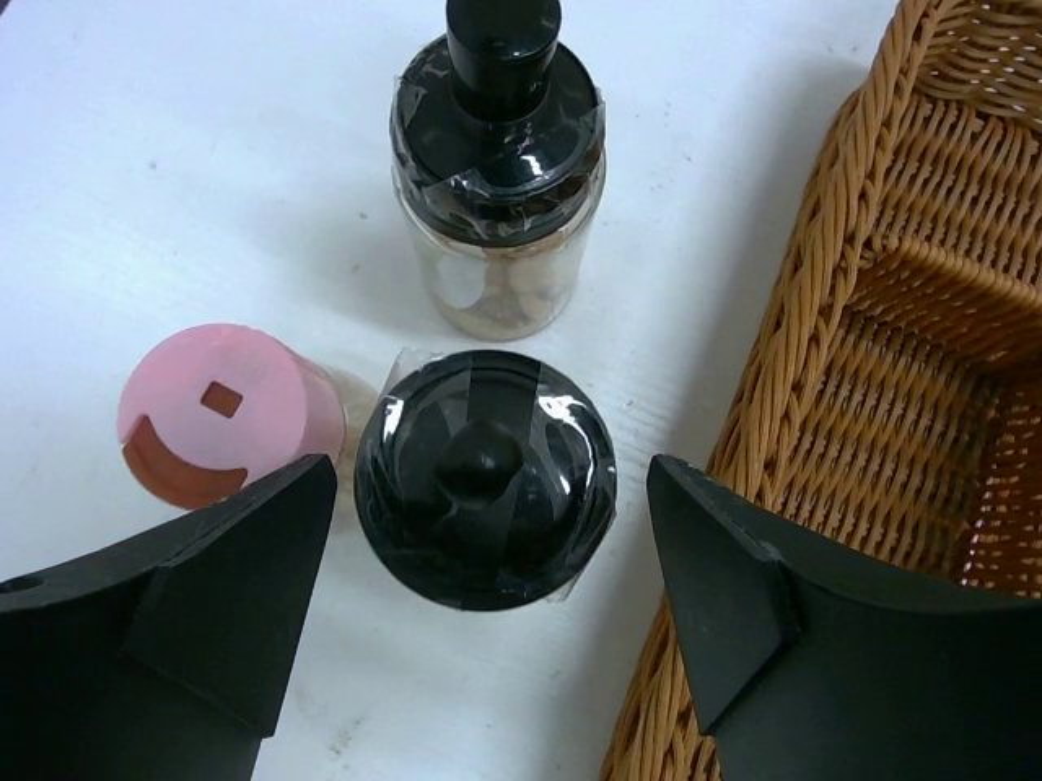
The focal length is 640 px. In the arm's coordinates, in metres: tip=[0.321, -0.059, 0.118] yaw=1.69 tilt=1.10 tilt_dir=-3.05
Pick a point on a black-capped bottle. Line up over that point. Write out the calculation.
Black-capped bottle: pixel (482, 529)
Spot straight below the gripper: (488, 469)
Error right in the picture ≈ -0.002 m
Error up in the picture ≈ -0.014 m
Picture right, in the arm's axes = (cos(yaw), sin(yaw)) = (cos(1.69), sin(1.69)) = (-0.119, 0.993)
Picture up, in the arm's axes = (-sin(yaw), cos(yaw)) = (-0.993, -0.119)
Move = error right * picture right + error up * picture up = -0.002 * (-0.119, 0.993) + (-0.014) * (-0.993, -0.119) = (0.014, 0.000) m
Target = tip + move = (0.321, -0.059) + (0.014, 0.000) = (0.335, -0.059) m
Length of the move = sqrt(0.014^2 + 0.000^2) = 0.014 m
Lined up already (within 0.02 m)? 0.014 < 0.02, so yes
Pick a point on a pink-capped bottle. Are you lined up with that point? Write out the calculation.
Pink-capped bottle: pixel (220, 415)
Spot straight below the gripper: (488, 469)
Error right in the picture ≈ -0.065 m
Error up in the picture ≈ 0.013 m
Picture right, in the arm's axes = (cos(yaw), sin(yaw)) = (cos(1.69), sin(1.69)) = (-0.119, 0.993)
Picture up, in the arm's axes = (-sin(yaw), cos(yaw)) = (-0.993, -0.119)
Move = error right * picture right + error up * picture up = -0.065 * (-0.119, 0.993) + 0.013 * (-0.993, -0.119) = (-0.005, -0.066) m
Target = tip + move = (0.321, -0.059) + (-0.005, -0.066) = (0.316, -0.125) m
Length of the move = sqrt((-0.005)^2 + (-0.066)^2) = 0.066 m
Lined up (within 0.02 m)? 0.066 >= 0.02, so no
